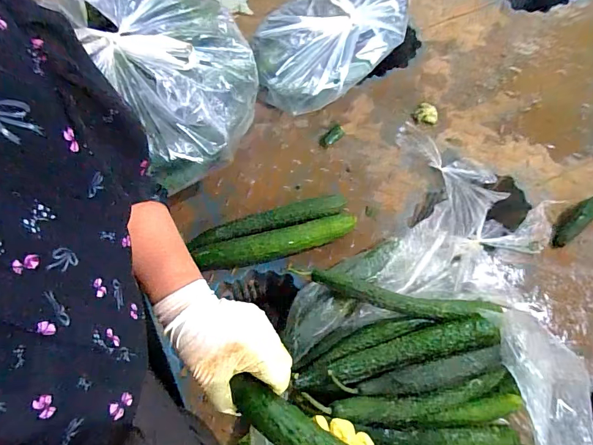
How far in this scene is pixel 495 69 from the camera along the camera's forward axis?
2.801ft

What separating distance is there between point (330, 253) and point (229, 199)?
211 mm

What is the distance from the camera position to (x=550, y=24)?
89.2 cm

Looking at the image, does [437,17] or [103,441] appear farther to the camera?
[437,17]

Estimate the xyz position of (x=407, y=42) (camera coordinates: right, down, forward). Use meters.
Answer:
(0.225, -0.367, 0.830)

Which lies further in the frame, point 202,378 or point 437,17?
point 437,17

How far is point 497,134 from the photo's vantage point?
80.4 centimetres

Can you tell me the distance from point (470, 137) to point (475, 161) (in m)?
0.059

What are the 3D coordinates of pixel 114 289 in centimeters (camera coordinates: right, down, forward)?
(-12.2, 4.5, 25.2)

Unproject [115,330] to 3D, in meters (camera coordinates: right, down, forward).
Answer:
(-0.118, 0.070, 0.243)

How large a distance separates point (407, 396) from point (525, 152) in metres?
0.547

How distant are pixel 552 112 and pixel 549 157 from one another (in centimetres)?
10.3

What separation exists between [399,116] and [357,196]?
0.644 feet

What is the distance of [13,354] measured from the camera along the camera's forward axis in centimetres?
18.4

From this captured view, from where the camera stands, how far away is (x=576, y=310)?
69.5 centimetres

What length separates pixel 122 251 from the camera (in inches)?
10.52

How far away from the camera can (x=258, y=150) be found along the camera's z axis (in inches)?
29.84

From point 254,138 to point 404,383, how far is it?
506 millimetres

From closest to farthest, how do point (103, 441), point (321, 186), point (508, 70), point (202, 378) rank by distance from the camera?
point (103, 441), point (202, 378), point (321, 186), point (508, 70)

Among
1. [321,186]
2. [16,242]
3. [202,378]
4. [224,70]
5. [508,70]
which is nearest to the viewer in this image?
[16,242]

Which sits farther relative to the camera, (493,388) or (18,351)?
(493,388)

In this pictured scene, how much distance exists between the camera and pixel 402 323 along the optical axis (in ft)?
1.945

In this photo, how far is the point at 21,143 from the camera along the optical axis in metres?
0.178
